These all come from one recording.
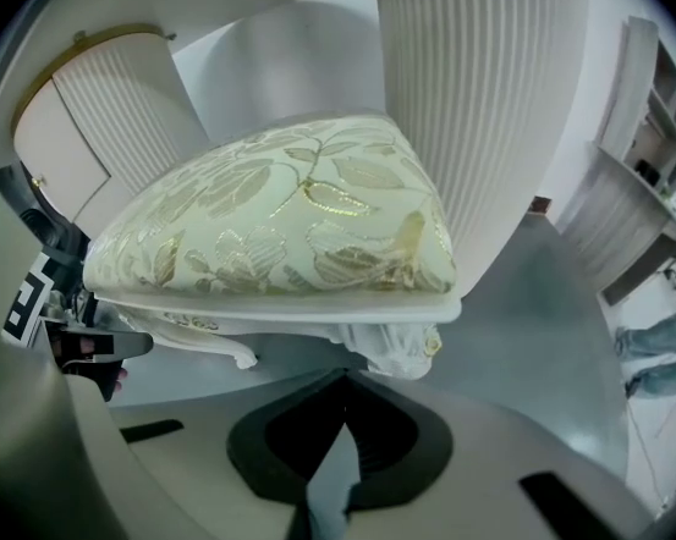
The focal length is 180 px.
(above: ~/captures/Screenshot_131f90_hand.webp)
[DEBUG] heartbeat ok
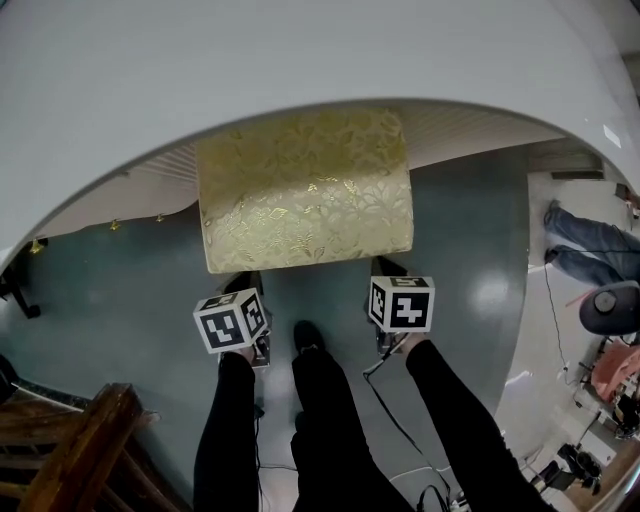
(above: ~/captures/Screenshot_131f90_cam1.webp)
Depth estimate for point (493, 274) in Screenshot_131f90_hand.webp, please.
47.1 cm
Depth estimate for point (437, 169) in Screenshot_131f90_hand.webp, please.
21.9 cm
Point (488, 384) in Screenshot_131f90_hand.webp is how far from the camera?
30.7 cm
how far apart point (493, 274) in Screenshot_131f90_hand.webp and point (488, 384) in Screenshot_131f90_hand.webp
33.0 cm
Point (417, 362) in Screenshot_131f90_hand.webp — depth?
11.1 cm
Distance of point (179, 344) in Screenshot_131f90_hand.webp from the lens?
23.0 cm
